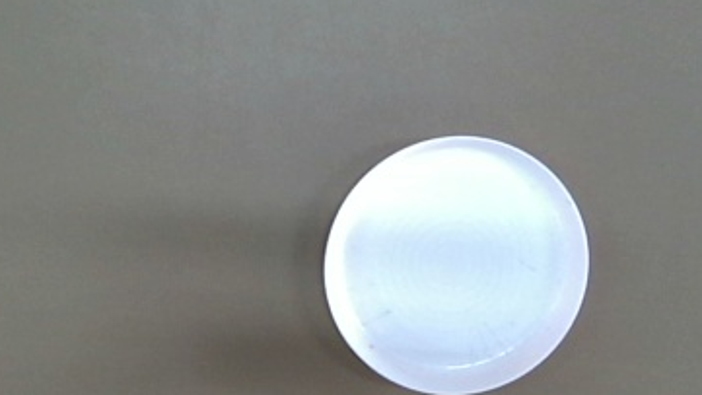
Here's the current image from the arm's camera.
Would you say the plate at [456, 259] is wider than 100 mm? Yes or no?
yes
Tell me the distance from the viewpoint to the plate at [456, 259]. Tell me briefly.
Looks like 541 mm.
